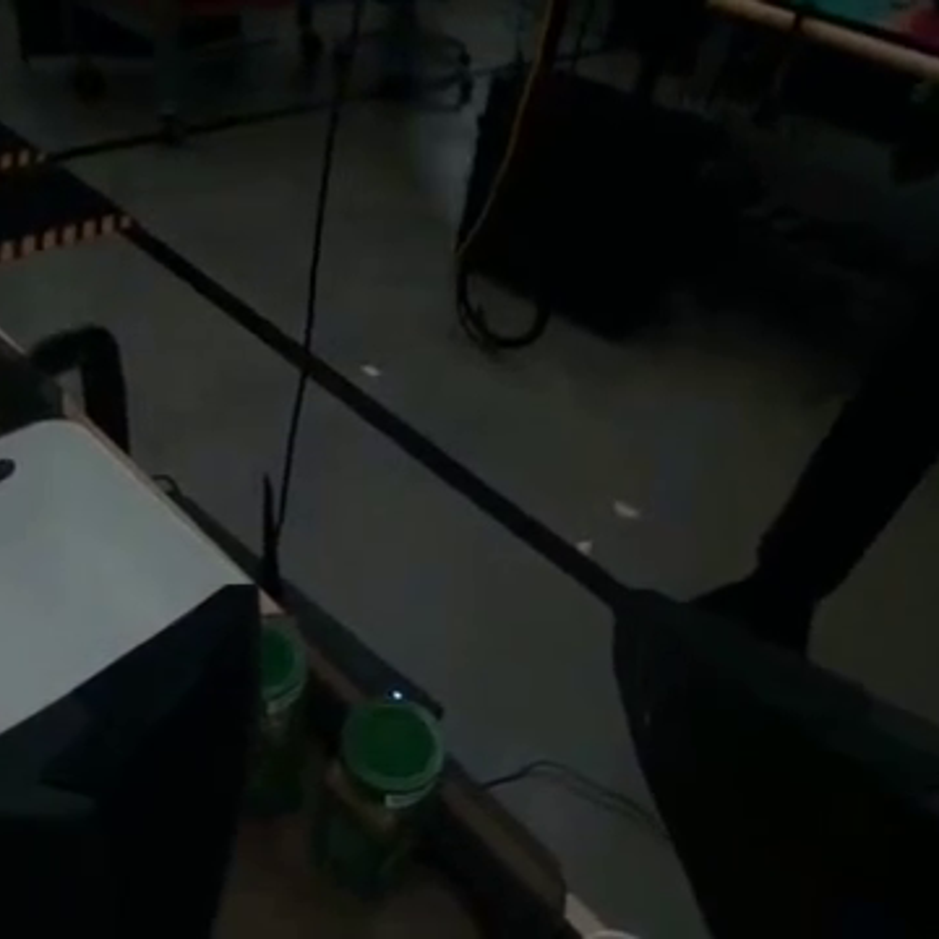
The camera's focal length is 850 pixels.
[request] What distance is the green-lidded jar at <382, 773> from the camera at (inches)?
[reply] Around 13.6 in.
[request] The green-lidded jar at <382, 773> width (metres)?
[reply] Roughly 0.046 m.
